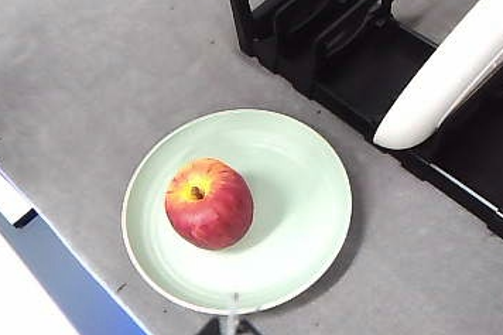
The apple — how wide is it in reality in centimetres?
about 7.8 cm
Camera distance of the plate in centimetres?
about 55.6 cm
